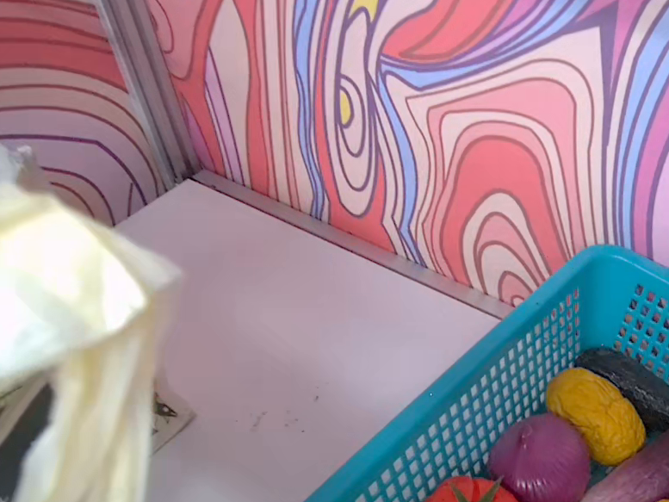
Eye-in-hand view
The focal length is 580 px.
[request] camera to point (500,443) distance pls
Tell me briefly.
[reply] Along the camera's viewing axis, point (500,443) is 39.9 cm out.
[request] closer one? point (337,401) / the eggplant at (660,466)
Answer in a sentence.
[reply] Point (337,401) and the eggplant at (660,466) differ in depth, and the closer of them is the eggplant at (660,466).
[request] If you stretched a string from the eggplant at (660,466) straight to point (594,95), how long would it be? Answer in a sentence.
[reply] The distance separating the eggplant at (660,466) and point (594,95) is roughly 26.9 cm.
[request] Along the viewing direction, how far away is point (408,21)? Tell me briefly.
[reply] In camera coordinates, point (408,21) has a depth of 52.0 cm.
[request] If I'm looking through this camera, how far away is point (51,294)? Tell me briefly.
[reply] The range from the camera to point (51,294) is 7.6 cm.
